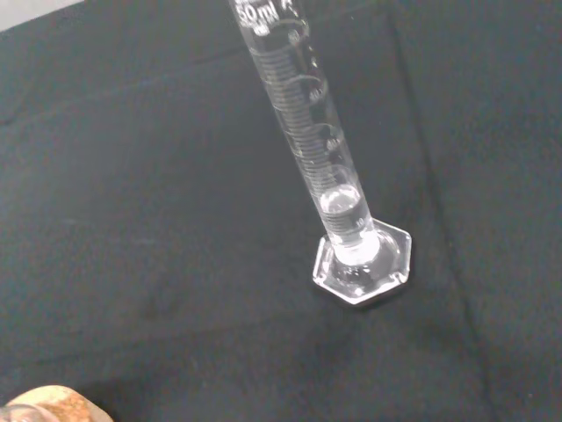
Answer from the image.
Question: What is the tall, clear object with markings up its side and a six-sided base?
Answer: It is a graduated measuring cylinder.

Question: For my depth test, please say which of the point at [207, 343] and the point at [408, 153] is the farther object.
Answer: the point at [408, 153]

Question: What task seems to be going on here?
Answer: Measuring a liquid's volume

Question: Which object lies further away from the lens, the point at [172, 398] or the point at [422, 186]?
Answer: the point at [422, 186]

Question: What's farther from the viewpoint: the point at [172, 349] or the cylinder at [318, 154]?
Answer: the point at [172, 349]

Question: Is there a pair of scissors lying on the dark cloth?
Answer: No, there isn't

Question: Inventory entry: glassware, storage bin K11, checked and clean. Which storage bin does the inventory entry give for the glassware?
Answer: K11

